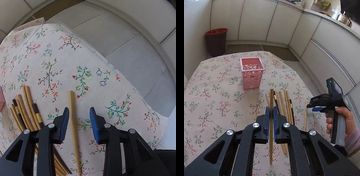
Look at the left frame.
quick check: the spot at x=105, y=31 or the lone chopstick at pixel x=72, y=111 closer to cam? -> lone chopstick at pixel x=72, y=111
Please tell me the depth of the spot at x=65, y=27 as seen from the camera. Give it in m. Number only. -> 0.199
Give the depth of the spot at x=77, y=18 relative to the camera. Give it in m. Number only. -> 0.453
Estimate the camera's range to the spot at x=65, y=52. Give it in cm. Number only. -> 14.8
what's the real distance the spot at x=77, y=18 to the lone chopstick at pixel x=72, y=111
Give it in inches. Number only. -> 25.1
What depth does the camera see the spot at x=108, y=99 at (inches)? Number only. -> 5.3
